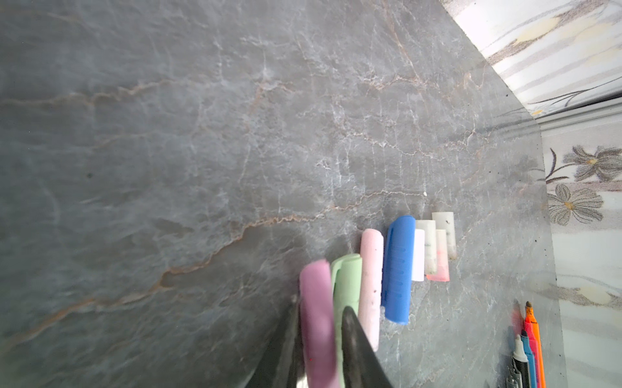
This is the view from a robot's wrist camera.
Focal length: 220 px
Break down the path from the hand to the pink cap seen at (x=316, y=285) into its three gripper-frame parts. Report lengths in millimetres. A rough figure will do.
Right 0 mm, up 8 mm and forward 9 mm
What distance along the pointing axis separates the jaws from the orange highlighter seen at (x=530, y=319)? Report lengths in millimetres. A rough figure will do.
133 mm
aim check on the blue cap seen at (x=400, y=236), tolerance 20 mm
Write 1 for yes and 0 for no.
0
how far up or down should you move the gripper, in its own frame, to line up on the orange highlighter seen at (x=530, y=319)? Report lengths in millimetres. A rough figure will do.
Down 202 mm
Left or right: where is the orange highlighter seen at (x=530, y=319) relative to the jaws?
Right
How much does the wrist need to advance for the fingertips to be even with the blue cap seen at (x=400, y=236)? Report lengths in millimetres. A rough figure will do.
45 mm
